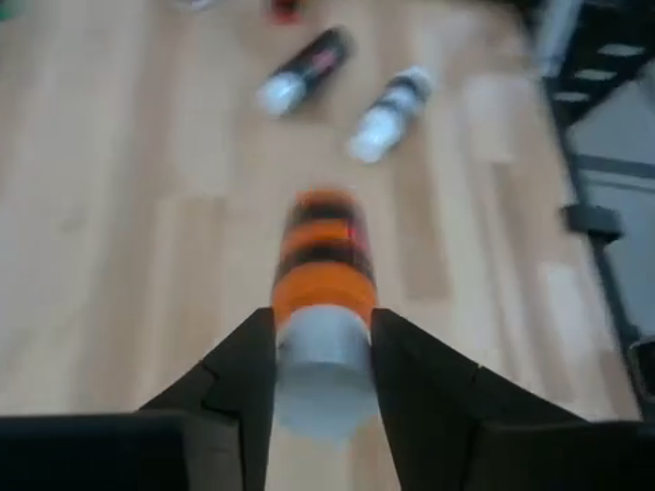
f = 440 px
(1) If this scene were split into depth-ordered layers for compositing, would the layer for the white bottle near 386,120 sit below the layer for the white cap near 325,390?
A) yes B) no
Solution: A
(2) If a sonar at the camera pinged, whose echo would come back first, the white bottle near 386,120 or the white cap near 325,390?
A) the white bottle B) the white cap
Solution: B
